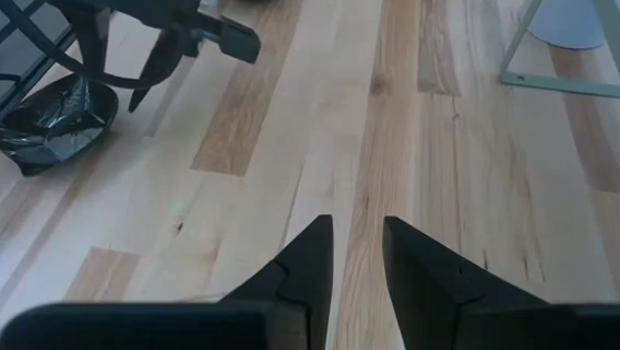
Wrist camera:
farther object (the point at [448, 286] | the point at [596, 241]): The point at [596, 241]
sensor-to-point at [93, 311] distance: 0.037 meters
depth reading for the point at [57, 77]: 0.358 meters
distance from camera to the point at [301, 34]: 0.380 meters
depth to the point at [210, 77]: 0.349 meters
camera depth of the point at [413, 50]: 0.358 meters
